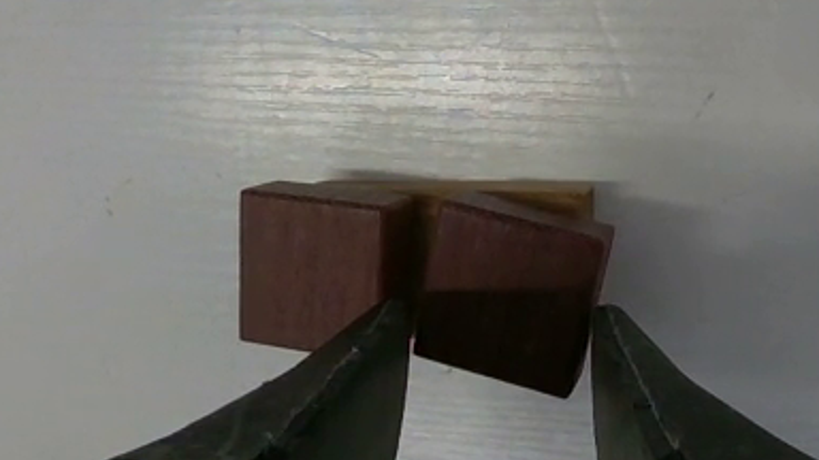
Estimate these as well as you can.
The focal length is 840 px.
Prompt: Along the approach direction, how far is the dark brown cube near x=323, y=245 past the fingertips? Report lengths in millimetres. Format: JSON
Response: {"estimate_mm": 13}

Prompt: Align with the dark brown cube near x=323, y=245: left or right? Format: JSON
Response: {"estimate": "left"}

